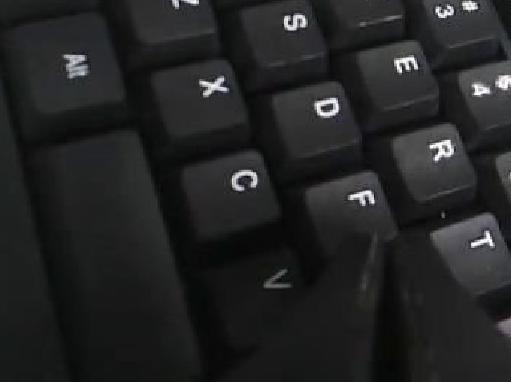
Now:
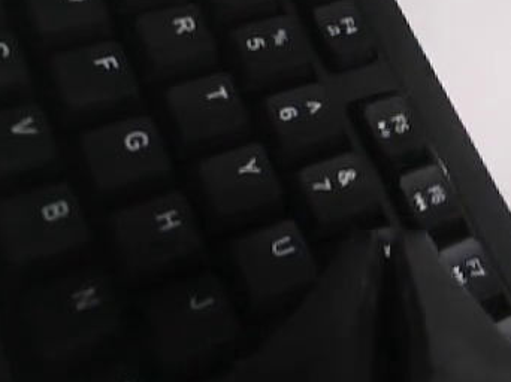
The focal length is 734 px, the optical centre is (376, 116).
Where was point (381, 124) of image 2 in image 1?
out of view
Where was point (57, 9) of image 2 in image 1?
[303, 124]
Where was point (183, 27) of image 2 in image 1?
[438, 150]
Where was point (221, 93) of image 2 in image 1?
[485, 237]
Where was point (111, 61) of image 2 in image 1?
[363, 193]
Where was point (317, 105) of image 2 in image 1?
out of view
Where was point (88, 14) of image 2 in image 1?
[337, 130]
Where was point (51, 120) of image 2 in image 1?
[296, 263]
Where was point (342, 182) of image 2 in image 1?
out of view
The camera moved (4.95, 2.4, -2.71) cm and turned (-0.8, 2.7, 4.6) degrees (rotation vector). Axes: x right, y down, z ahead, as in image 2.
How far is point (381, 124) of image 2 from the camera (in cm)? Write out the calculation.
Match in image 1: out of view, so can't triangulate
Estimated depth ≈ 17.1 cm
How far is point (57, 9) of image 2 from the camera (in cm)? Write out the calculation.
Match in image 1: (303, 124)
Lens distortion: small
Corrected for the turn = (303, 124) rotated by (0.8, -2.7, -4.6) degrees = (268, 121)
Disparity in x = 268 - 57 = 211 px
Pixels from centre = 268 - 376 = -108 px
Depth = (focal length · move right - pixels from centre · move ahead) / disparity = (734 · 4.95 - (-108) · (-2.71)) / 211 = (3633.3 - 292.68) / 211 = 3340.62 / 211 = 15.8 cm
